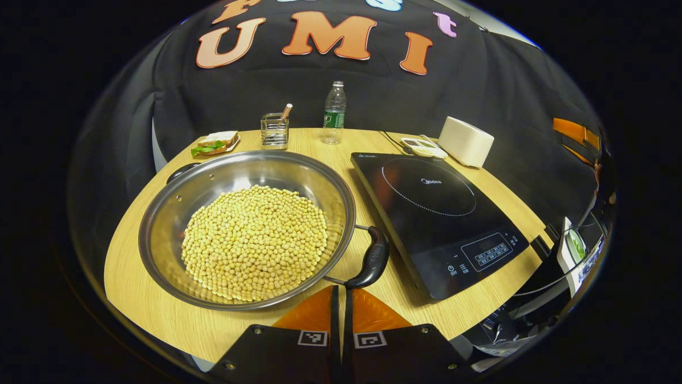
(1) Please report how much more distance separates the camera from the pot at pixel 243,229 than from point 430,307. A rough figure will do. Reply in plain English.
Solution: In this image, the pot at pixel 243,229 is behind point 430,307 by roughly 2 inches.
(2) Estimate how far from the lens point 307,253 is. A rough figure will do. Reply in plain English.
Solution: The estimated depth of point 307,253 from the camera is 8 inches.
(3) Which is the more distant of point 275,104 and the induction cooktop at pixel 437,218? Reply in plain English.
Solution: Measured from the camera, the farther of point 275,104 and the induction cooktop at pixel 437,218 is point 275,104.
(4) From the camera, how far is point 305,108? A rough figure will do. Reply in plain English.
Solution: Point 305,108 has a depth from the camera of 27 inches.
